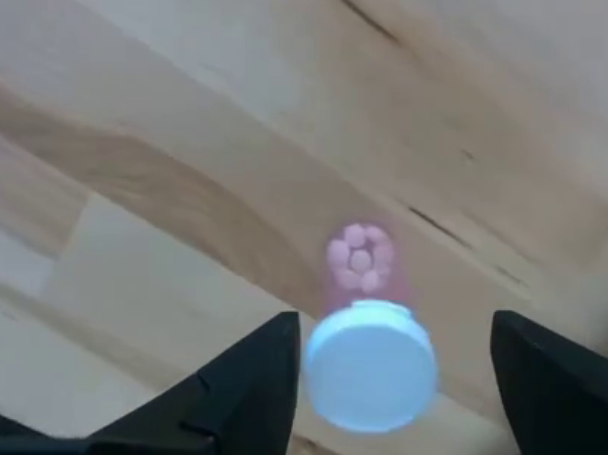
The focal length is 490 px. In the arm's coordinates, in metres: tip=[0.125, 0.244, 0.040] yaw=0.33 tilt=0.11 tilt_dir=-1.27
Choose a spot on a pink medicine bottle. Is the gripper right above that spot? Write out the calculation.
Pink medicine bottle: at (366, 312)
Going straight down, the gripper lands at: (408, 337)
Error right in the picture ≈ -0.009 m
Error up in the picture ≈ 0.004 m
Picture right, in the arm's axes = (cos(yaw), sin(yaw)) = (cos(0.33), sin(0.33)) = (0.946, 0.324)
Picture up, in the arm's axes = (-sin(yaw), cos(yaw)) = (-0.324, 0.946)
Move = error right · picture right + error up · picture up = -0.009 · (0.946, 0.324) + 0.004 · (-0.324, 0.946) = (-0.010, 0.001) m
New position = tip + move = (0.125, 0.244) + (-0.010, 0.001) = (0.115, 0.245) m
Length of the move = √((-0.010)² + 0.001²) = 0.010 m
Lined up (within 0.02 m)? 0.010 < 0.02, so yes
